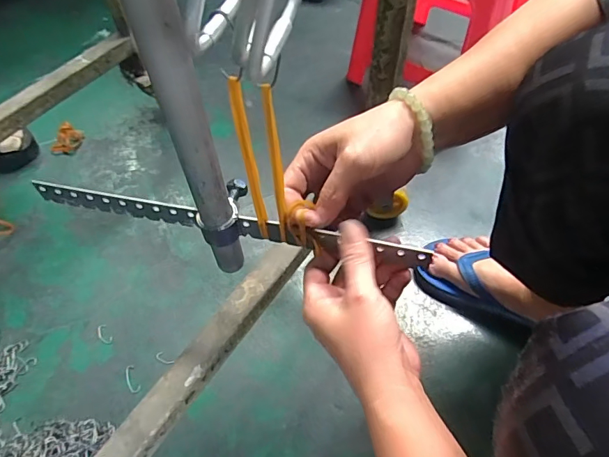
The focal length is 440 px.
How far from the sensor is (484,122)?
1.127 feet

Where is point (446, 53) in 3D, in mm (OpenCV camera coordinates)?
(320, -394, 999)

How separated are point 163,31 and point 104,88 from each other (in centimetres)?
73.5

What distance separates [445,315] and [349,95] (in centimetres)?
51.3

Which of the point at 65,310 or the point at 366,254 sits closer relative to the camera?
the point at 366,254

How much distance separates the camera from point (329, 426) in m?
0.524

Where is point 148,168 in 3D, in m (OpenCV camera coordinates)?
(-0.275, -0.105, 0.777)

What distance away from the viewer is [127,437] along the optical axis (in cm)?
36.8

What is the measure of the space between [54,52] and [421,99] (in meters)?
1.013

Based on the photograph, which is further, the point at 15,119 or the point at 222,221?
the point at 15,119

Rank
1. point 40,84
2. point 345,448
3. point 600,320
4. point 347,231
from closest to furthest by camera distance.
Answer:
point 600,320 < point 347,231 < point 345,448 < point 40,84

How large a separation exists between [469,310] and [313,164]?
1.259 feet

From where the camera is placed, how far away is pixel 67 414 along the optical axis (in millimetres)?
532

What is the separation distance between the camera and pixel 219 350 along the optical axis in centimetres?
41.3

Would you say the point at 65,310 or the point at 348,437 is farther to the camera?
the point at 65,310

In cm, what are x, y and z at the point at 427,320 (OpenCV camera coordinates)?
(16.7, 12.5, 59.9)

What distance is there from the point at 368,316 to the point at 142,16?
20.8 cm

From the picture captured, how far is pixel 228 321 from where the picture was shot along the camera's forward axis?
1.395 feet

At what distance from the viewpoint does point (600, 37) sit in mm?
261

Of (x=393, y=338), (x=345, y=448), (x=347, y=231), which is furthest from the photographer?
(x=345, y=448)

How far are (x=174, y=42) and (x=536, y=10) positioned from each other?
0.282 meters

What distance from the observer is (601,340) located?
168mm

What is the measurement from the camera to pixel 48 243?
2.255 feet
